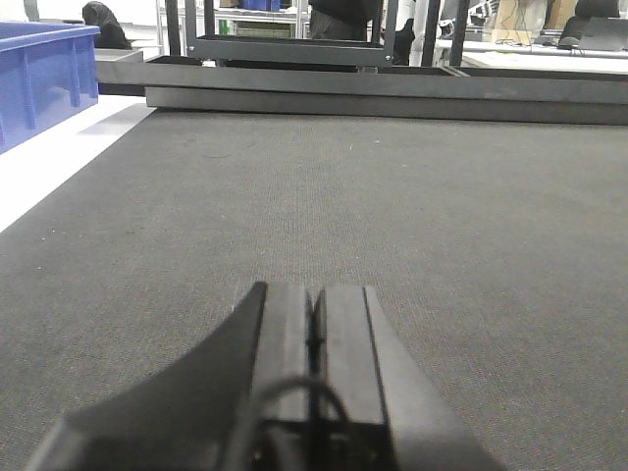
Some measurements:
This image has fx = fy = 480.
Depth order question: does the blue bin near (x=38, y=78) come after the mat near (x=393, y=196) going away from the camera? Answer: yes
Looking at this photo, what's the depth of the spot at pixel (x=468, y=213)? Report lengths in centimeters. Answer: 55 cm
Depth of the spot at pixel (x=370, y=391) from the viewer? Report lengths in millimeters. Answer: 83 mm
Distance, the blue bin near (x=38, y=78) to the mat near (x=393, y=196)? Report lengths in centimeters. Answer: 61 cm
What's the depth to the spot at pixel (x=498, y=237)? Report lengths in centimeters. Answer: 50 cm
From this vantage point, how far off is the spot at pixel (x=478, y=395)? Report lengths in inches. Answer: 11 in
